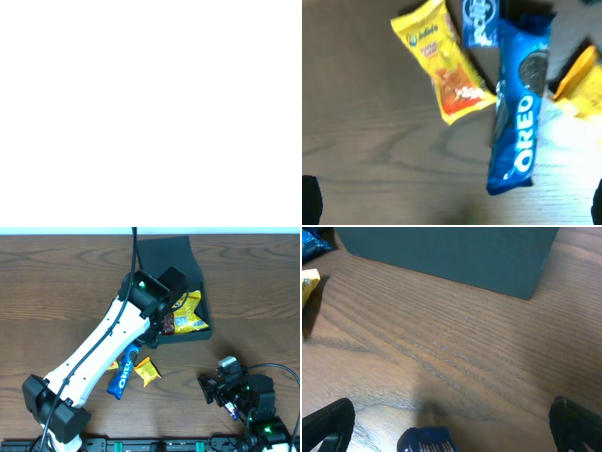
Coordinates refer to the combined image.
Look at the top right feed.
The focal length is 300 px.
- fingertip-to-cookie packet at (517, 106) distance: 18.3 centimeters.
